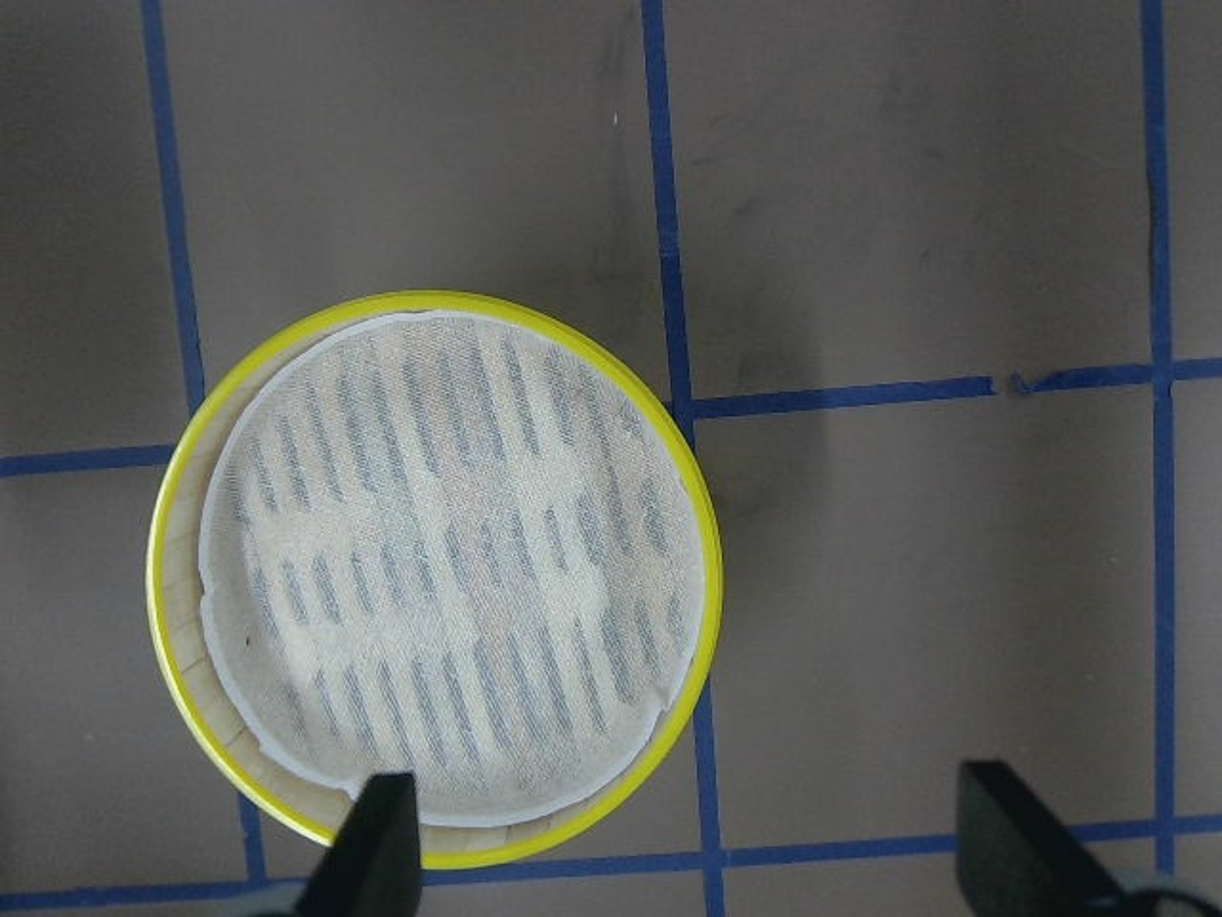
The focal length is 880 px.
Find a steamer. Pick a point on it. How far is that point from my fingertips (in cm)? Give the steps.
Where the fingertips would meet: at (682, 784), depth ≈ 16.0 cm
Steamer: at (436, 574), depth ≈ 38.6 cm
Ahead = object depth - fingertip depth = 38.6 - 16.0 = 22.6 cm
Right of the fingertips ≈ -9.2 cm
Down from the fingertips ≈ -0.7 cm
Straight-line distance = √(ahead² + right² + down²) = √(22.6² + (-9.2)² + (-0.7)²) = 24.4 cm
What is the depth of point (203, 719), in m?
0.348
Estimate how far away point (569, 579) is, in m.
0.382
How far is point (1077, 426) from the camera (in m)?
0.443
